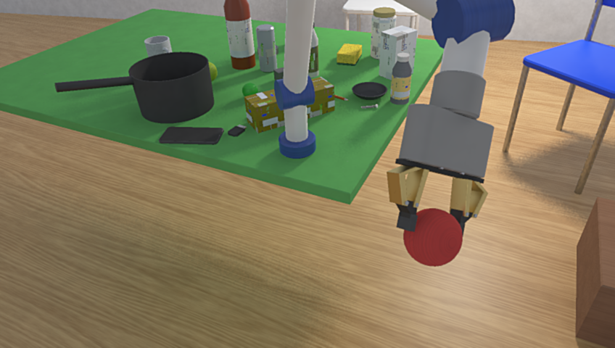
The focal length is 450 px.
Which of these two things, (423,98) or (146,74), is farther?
(423,98)

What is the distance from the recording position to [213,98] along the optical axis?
1215 mm

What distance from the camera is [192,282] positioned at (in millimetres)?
1562

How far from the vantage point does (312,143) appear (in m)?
0.98

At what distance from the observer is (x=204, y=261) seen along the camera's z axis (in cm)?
164.2

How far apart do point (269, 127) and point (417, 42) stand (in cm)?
73.8

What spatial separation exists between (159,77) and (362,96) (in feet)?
1.85

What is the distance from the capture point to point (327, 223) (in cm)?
178.2

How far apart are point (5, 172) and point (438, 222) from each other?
7.631 ft

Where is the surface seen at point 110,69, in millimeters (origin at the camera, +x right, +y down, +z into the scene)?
(-637, -339, 1459)

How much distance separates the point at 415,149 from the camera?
1.600 ft

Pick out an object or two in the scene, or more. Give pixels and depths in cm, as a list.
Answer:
- bottle (401, 80): 113.3 cm
- plug (236, 130): 107.9 cm
- pot (165, 94): 109.2 cm
- jar (379, 25): 136.2 cm

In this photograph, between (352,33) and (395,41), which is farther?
(352,33)

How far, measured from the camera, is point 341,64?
1.41m

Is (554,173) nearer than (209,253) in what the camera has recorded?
No

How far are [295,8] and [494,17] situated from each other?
13.83 inches

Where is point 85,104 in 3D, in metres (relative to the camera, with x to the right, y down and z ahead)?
(-0.616, -0.195, 1.253)

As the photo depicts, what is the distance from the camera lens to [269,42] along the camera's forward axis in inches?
52.17
